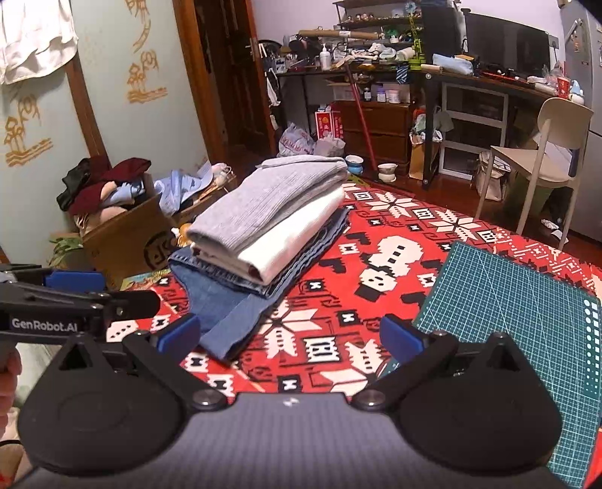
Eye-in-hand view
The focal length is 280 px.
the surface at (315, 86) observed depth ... 2124 mm.
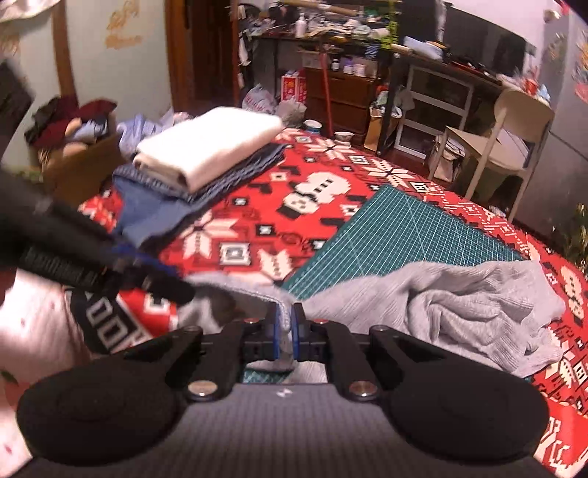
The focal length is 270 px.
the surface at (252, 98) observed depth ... 1962 mm.
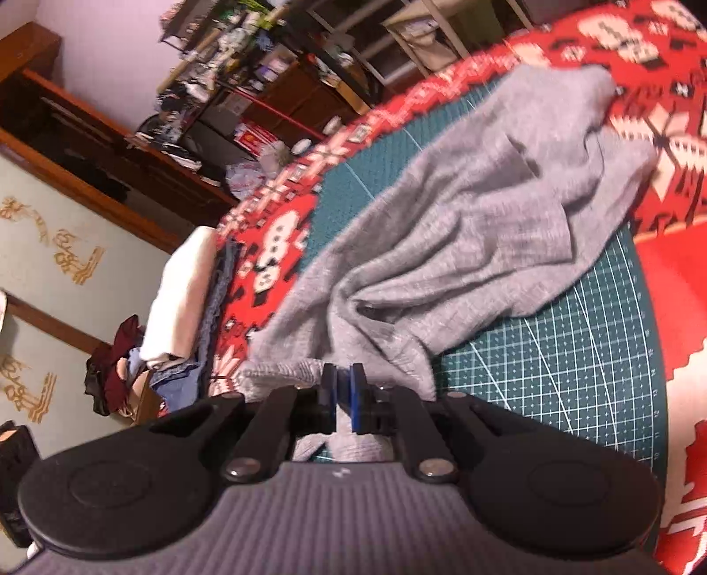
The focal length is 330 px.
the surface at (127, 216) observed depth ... 1595 mm.
